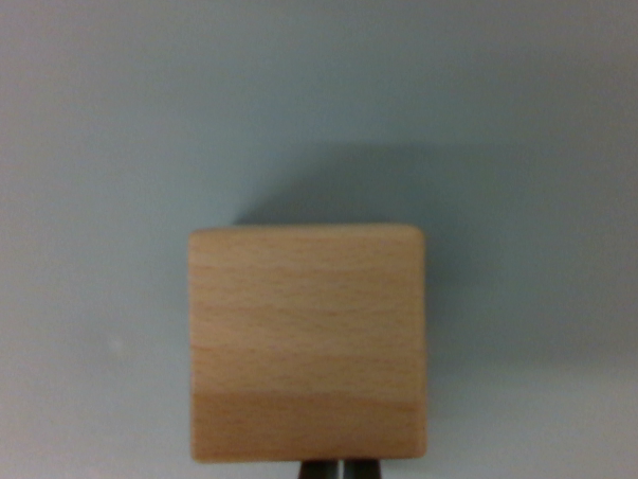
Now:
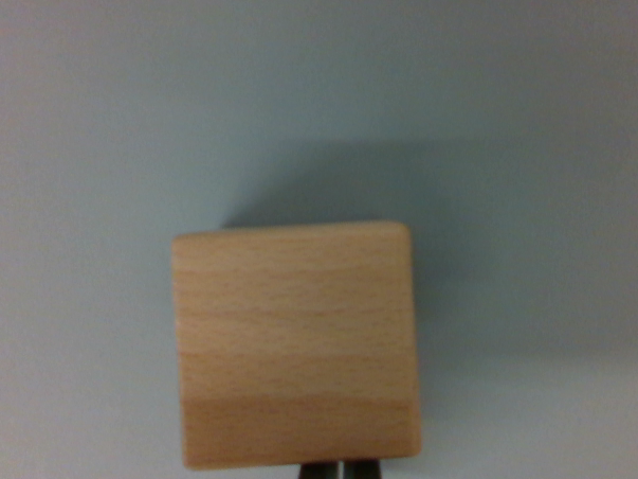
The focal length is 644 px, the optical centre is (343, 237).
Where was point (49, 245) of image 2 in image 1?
[52, 19]
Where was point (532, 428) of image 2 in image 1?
[539, 210]
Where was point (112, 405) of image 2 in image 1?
[117, 184]
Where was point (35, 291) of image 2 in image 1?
[38, 66]
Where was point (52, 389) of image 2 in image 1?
[56, 167]
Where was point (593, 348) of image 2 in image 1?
[600, 127]
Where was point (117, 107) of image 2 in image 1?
out of view
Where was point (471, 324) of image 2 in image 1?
[478, 104]
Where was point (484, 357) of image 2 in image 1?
[490, 137]
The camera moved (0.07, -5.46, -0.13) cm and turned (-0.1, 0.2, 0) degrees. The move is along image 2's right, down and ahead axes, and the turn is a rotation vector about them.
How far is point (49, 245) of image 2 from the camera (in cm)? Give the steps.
Match in image 1: (52, 19)
Lens distortion: small
Without the rotation = (52, 19) rotated by (0.1, -0.2, 0) degrees = (49, 17)
Shift in y = 17 − 245 = -228 px
Pixels from centre = 17 − 237 = -220 px
Depth = (focal length × move down − pixels from centre × move ahead) ÷ shift = (644 × (-5.46) − (-220) × (-0.13)) ÷ (-228) = (-3516.24 − 28.6) ÷ (-228) = -3544.84 ÷ (-228) = 15.5 cm
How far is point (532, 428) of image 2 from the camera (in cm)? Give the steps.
Match in image 1: (539, 210)
Lens distortion: small
Without the rotation = (539, 210) rotated by (0.1, -0.2, 0) degrees = (537, 209)
Shift in y = 209 − 428 = -219 px
Pixels from centre = 209 − 237 = -28 px
Depth = (focal length × move down − pixels from centre × move ahead) ÷ shift = (644 × (-5.46) − (-28) × (-0.13)) ÷ (-219) = (-3516.24 − 3.64) ÷ (-219) = -3519.88 ÷ (-219) = 16.1 cm
